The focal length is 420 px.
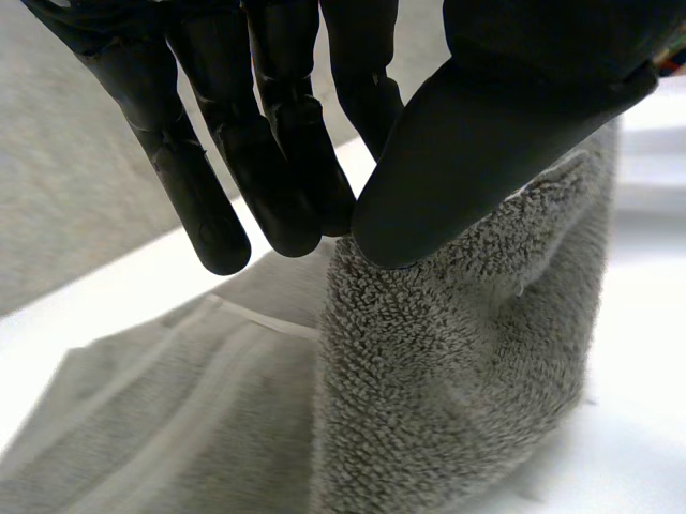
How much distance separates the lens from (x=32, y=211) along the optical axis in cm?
59.9

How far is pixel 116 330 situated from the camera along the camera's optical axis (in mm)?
503

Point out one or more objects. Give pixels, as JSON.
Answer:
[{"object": "towel", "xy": [450, 353]}]

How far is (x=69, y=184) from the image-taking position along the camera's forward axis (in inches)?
24.42

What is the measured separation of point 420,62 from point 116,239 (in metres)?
0.767

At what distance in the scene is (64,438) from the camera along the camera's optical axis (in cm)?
36.6

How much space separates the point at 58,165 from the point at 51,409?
374mm

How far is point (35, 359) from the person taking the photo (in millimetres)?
484

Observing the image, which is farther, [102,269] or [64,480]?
[102,269]

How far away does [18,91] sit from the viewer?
0.559m

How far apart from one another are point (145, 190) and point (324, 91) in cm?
40.6

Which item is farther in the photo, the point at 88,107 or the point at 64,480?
the point at 88,107

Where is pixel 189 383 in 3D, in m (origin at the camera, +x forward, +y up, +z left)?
(0.395, -0.117, 0.146)

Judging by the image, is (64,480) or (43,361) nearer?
(64,480)

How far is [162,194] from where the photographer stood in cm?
70.4

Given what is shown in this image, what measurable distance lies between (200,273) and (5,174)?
0.977ft

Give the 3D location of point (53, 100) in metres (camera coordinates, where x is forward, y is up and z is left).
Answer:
(0.582, 0.224, 0.406)

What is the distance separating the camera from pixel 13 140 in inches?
22.35
